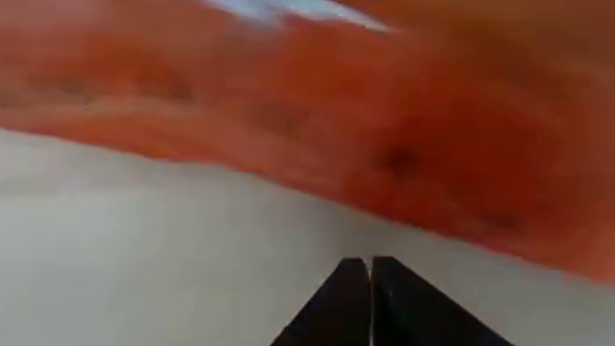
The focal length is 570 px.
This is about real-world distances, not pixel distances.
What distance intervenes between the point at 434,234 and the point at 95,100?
0.239ft

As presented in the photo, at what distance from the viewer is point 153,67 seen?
113 millimetres

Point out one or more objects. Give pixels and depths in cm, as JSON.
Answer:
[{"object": "watermelon slice", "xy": [310, 57], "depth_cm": 10.9}]

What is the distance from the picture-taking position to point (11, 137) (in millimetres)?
119

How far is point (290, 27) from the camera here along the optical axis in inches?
4.27

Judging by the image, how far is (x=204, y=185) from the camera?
0.380 feet

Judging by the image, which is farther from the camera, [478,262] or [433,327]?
[478,262]

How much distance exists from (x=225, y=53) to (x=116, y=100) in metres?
0.02

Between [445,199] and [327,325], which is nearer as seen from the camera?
[327,325]

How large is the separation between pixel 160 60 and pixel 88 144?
2.3 centimetres

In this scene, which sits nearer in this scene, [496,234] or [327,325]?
[327,325]

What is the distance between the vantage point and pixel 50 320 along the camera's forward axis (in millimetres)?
124

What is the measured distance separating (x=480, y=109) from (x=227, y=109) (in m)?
0.05

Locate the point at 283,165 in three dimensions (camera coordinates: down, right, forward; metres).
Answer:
(-0.001, -0.005, 0.112)

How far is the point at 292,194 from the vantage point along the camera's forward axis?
0.11 metres

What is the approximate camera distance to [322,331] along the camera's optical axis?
0.07m

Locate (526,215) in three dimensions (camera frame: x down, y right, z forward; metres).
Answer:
(0.008, 0.042, 0.108)

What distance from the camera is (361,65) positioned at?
0.11 meters
